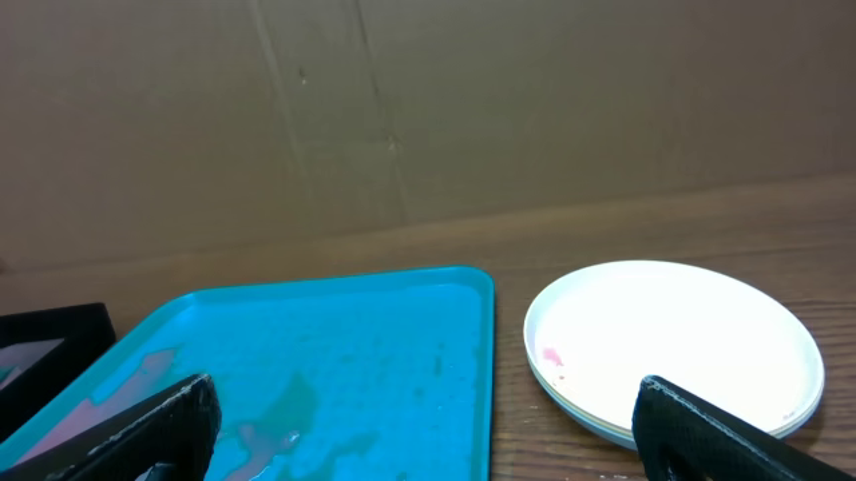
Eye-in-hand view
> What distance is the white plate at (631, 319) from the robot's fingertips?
314 mm
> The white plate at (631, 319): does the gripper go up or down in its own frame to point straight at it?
down
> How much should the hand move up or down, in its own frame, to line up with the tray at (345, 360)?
down by 192 mm
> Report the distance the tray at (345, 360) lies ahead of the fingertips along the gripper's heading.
239 mm
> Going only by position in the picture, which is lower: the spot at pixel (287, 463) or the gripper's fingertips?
the spot at pixel (287, 463)
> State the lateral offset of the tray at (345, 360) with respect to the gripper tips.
left by 73 mm
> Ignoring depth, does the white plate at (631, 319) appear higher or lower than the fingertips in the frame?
higher
